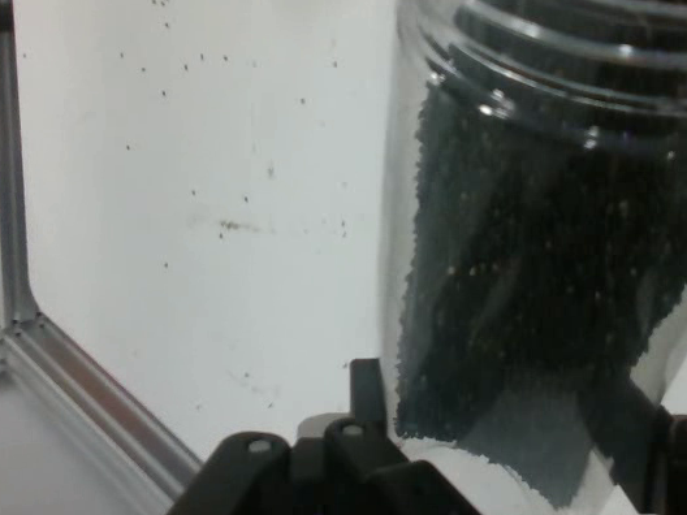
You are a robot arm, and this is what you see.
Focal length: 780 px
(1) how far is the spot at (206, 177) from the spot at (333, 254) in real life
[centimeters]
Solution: ~11.9 cm
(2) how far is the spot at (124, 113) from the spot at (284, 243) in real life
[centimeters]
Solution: ~17.4 cm
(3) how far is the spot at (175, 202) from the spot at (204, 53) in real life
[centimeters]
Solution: ~11.6 cm
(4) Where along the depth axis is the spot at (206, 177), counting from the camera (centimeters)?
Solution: Its depth is about 52.1 cm.
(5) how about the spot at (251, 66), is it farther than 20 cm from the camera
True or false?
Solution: true
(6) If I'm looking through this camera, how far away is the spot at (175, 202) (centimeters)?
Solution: Looks like 55.5 cm.
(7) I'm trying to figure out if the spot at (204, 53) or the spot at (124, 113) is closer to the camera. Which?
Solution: The spot at (204, 53) is nearer.
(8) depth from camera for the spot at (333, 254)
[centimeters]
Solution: Looks like 45.5 cm.
